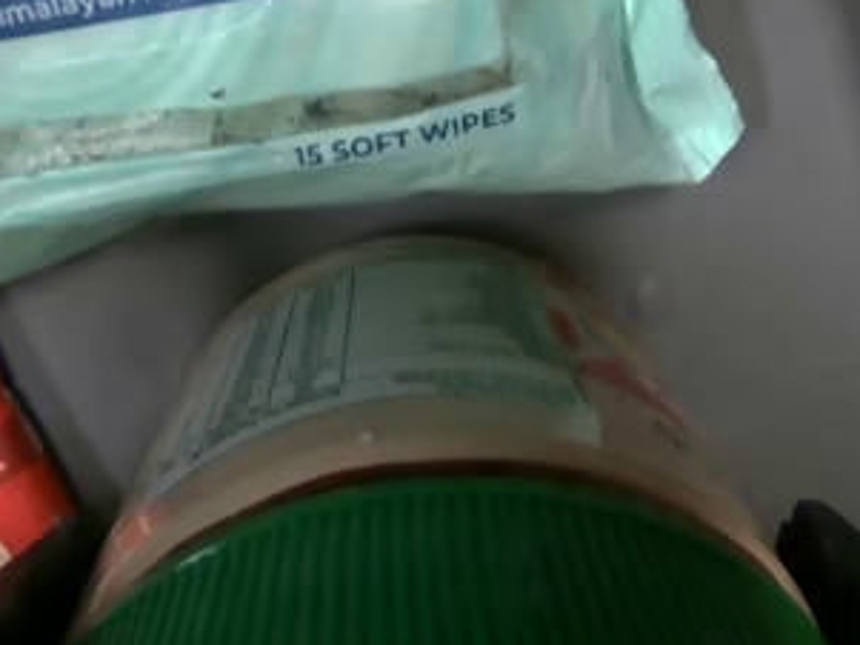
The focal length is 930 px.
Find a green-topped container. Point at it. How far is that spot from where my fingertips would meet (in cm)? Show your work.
Where the fingertips would meet: at (447, 560), depth: about 9.5 cm
Green-topped container: at (418, 606), depth: about 5.8 cm
Ahead = object depth - fingertip depth = 5.8 - 9.5 = -3.7 cm
Right of the fingertips: about -0.1 cm
Down from the fingertips: about -1.0 cm
Straight-line distance = sqrt(ahead^2 + right^2 + down^2) = sqrt((-3.7)^2 + (-0.1)^2 + (-1.0)^2) = 3.8 cm
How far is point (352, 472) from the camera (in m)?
0.069
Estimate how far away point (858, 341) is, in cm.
12.9
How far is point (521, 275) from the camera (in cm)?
10.9
